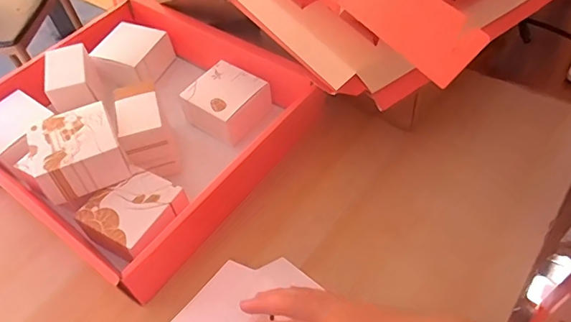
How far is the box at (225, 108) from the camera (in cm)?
59.3
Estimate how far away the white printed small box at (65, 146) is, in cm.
50.3
